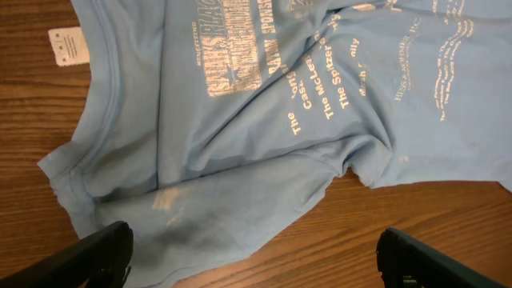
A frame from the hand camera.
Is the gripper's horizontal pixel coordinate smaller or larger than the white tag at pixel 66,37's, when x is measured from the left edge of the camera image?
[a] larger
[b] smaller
a
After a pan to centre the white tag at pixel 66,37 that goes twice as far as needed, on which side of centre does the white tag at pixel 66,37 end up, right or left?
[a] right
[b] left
a
